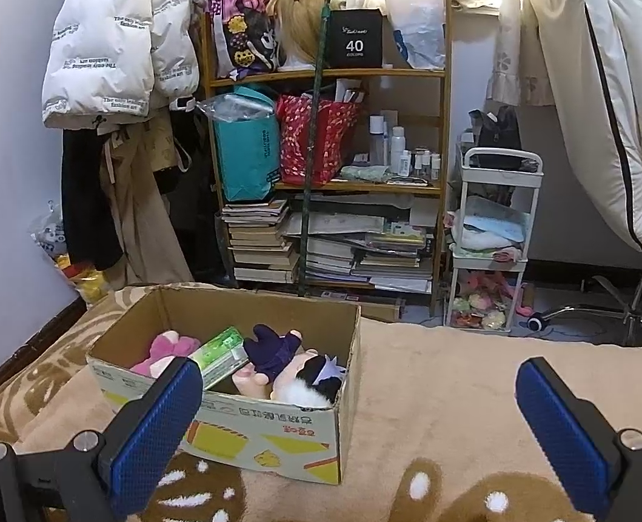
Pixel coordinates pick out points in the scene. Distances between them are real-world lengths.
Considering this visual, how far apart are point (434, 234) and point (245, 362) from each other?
856 mm

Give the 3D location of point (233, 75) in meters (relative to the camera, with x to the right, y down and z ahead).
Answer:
(-0.259, -0.518, 0.944)

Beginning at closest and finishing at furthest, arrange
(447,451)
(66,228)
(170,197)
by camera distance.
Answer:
(447,451) < (66,228) < (170,197)

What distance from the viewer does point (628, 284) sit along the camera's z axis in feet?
3.670

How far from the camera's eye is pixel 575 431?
64 millimetres

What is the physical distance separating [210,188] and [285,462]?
42.00 inches

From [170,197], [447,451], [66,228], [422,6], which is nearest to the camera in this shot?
[447,451]

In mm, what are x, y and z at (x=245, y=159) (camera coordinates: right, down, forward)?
(-214, -280, 1000)

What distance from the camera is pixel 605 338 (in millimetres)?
882

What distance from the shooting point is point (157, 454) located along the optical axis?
0.256 ft

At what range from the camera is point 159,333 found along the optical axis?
41.2 cm

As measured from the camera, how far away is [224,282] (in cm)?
130.0

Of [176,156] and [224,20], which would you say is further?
[176,156]

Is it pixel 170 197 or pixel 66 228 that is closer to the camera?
pixel 66 228

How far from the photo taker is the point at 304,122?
3.138 feet

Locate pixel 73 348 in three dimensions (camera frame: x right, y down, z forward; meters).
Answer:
(-0.383, 0.134, 0.470)

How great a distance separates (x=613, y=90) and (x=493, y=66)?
59.6 centimetres

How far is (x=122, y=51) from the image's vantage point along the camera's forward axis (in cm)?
67.7

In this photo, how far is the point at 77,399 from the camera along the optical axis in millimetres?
381

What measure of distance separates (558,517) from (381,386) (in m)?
0.242

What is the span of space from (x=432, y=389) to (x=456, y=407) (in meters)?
0.037

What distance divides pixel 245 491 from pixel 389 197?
92.3cm

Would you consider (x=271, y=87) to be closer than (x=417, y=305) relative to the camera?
Yes
